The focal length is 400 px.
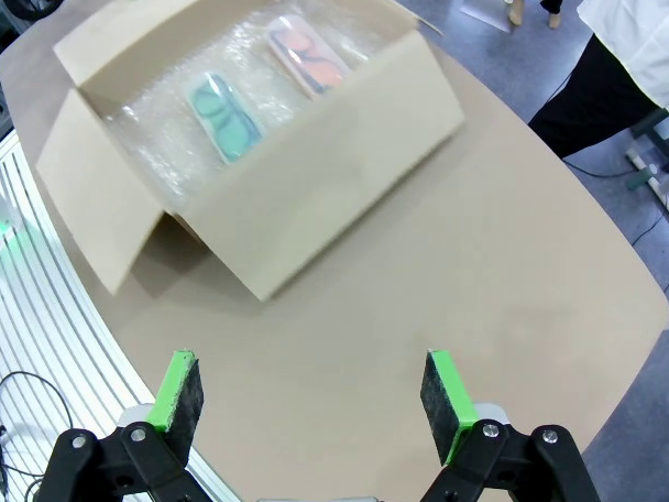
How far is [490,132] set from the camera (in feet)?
1.627

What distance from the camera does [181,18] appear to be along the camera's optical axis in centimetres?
40.8

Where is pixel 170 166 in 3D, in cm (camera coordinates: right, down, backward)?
(-18.9, -9.7, -41.9)

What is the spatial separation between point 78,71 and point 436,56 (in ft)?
1.621

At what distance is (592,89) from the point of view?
721 mm

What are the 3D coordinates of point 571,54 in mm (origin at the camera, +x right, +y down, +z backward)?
(1307, -1099, -1716)

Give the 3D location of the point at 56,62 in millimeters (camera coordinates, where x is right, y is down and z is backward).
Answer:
(-509, -347, -533)

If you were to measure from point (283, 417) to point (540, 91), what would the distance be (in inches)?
73.61

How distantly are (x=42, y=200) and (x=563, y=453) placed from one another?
2.132 feet

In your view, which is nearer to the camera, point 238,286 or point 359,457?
point 359,457

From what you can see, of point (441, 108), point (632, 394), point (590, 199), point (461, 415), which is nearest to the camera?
point (461, 415)

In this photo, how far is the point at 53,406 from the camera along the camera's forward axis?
492 mm

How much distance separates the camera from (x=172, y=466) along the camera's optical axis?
76mm

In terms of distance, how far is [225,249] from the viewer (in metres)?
0.337

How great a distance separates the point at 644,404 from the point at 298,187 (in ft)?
5.325

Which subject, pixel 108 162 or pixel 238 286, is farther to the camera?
pixel 238 286

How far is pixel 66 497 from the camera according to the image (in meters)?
0.061

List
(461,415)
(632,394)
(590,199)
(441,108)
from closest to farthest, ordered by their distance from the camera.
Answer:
(461,415)
(441,108)
(590,199)
(632,394)

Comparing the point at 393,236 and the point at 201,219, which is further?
the point at 393,236

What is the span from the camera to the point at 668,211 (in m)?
1.366

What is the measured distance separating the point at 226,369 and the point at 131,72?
37.9 centimetres

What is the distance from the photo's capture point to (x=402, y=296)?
0.435 m

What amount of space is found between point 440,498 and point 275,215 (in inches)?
11.95
